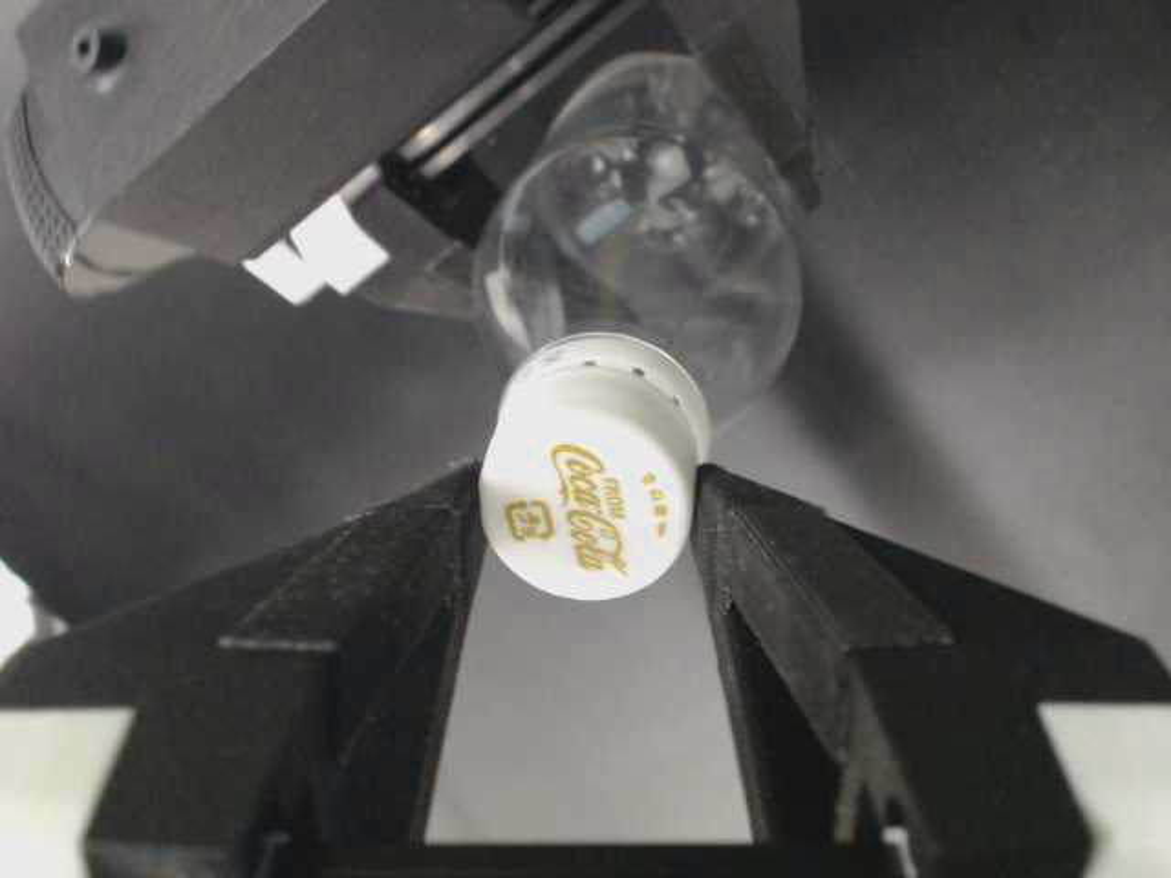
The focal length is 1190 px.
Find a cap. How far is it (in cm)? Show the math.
Pixel: (595, 483)
Edge pixels: (566, 597), (618, 333)
Size in the image = sqrt((618 - 566)^2 + (597 - 333)^2) = 269 px
True size ≈ 3.9 cm
Distance from the camera = focal length * true size / size in the image = 1190 * 3.9 / 269 = 17.3 cm
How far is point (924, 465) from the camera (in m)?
0.36
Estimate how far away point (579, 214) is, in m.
0.21
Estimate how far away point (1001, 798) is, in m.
0.08
